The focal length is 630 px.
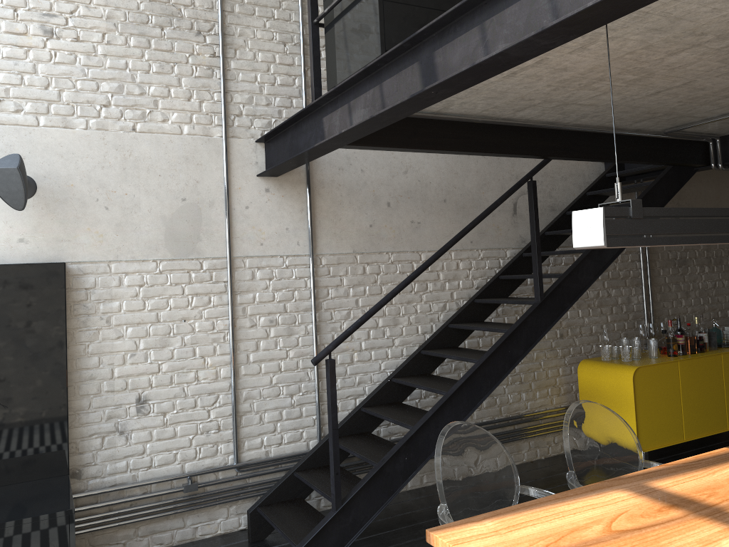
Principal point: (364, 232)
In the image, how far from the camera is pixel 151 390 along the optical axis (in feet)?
12.5

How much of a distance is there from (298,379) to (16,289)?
1.79 meters

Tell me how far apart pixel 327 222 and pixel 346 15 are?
1.62 meters

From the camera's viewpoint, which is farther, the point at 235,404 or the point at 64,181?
the point at 235,404

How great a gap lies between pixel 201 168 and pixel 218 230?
16.2 inches

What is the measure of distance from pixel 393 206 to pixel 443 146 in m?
1.08

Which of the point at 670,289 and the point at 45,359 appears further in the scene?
the point at 670,289

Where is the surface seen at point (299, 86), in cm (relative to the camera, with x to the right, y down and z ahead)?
(-45, -102, 440)

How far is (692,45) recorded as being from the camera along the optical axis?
2665 mm

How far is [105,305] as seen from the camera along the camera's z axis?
3715mm

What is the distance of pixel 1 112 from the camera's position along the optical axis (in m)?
3.55

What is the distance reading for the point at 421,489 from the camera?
4.56 meters

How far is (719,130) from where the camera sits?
453 centimetres

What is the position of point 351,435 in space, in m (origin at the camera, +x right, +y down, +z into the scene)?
(-0.09, 1.32, 4.10)

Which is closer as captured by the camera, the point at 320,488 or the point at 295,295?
the point at 320,488

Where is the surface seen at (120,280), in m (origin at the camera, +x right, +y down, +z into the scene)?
(-1.46, 0.29, 3.77)

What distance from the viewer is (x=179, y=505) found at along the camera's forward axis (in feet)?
12.4

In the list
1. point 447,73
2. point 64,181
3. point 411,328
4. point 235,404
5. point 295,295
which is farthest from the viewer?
point 411,328

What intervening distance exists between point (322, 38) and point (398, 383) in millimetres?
2494

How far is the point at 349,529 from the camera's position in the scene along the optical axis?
10.9 ft

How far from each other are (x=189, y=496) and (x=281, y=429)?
683 millimetres

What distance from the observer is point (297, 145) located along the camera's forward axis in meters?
3.70

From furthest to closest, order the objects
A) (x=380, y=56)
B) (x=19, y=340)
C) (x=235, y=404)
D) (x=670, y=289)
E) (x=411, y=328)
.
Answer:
(x=670, y=289) → (x=411, y=328) → (x=235, y=404) → (x=19, y=340) → (x=380, y=56)
